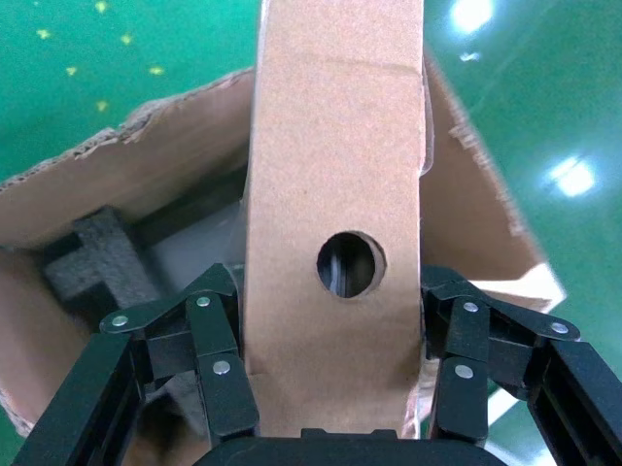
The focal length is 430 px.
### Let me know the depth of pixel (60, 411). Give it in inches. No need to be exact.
It's roughly 3 inches from the lens.

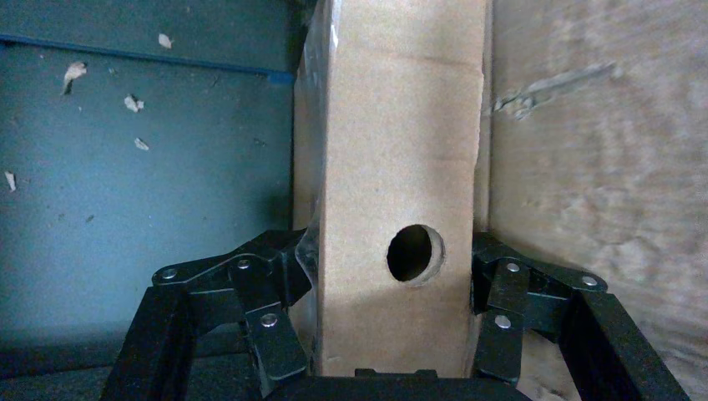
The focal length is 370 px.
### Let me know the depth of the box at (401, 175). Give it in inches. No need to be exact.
It's roughly 4 inches from the lens.

